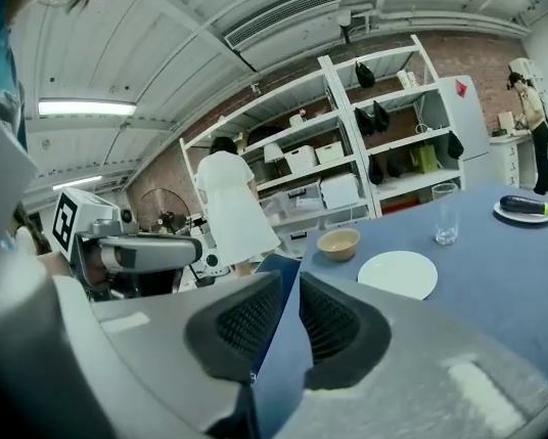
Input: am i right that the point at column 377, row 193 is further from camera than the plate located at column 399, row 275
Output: Yes
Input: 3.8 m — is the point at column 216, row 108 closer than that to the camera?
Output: Yes
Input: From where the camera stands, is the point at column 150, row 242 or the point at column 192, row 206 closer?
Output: The point at column 150, row 242
